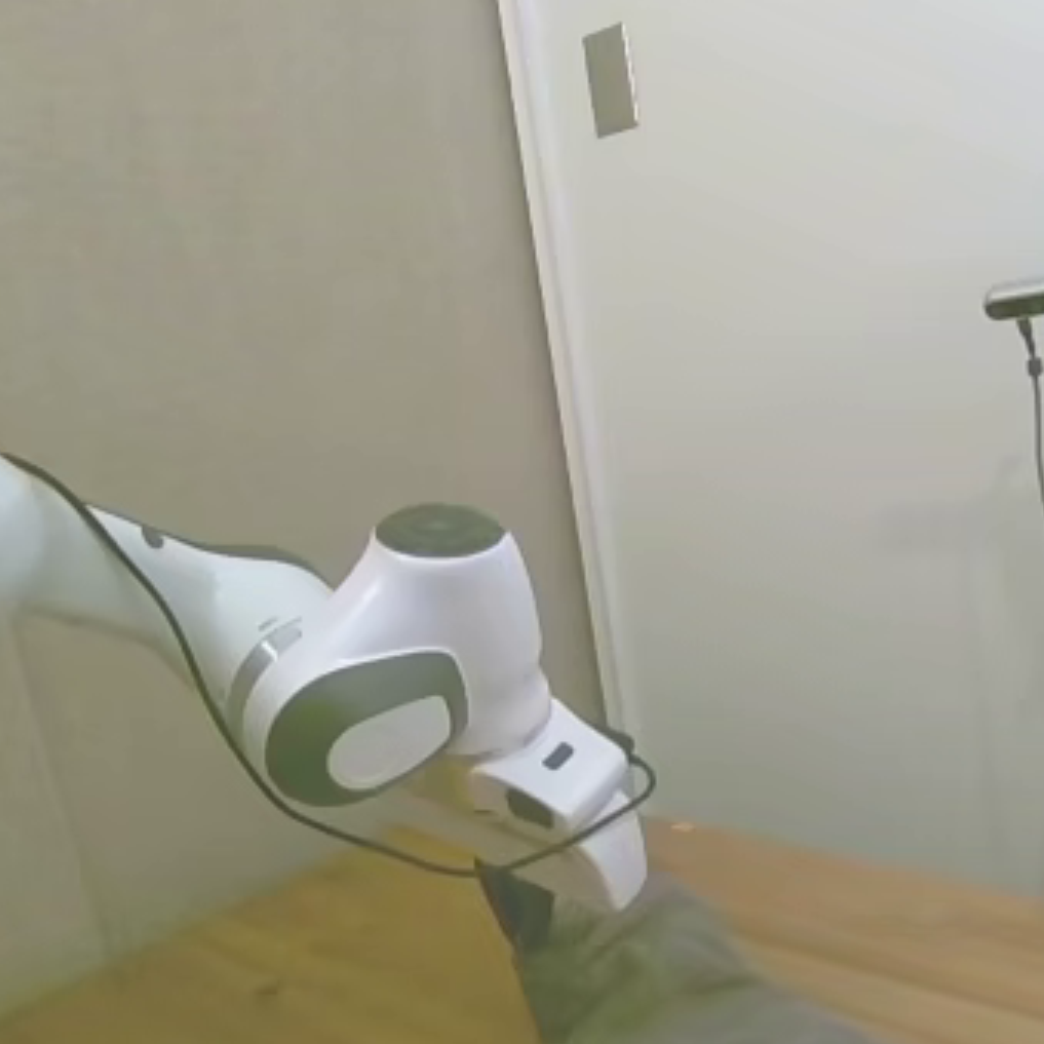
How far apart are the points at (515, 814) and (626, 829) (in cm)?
6.9
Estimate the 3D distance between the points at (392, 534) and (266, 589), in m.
0.087
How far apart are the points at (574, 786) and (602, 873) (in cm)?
5.9
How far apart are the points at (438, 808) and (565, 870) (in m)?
0.102
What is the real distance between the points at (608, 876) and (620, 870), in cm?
1.2
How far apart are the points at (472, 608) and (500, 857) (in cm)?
21.0
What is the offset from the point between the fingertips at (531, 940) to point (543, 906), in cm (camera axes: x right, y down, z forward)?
1.2, -3.0, -2.7
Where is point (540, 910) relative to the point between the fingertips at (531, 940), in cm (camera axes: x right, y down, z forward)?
1.0, -2.8, -3.0
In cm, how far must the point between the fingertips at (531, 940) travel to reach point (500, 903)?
4.6
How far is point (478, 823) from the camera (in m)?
0.775
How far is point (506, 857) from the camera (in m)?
0.779
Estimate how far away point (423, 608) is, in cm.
63.2
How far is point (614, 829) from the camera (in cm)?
72.4
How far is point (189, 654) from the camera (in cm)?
67.1
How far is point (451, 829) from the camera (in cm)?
79.8
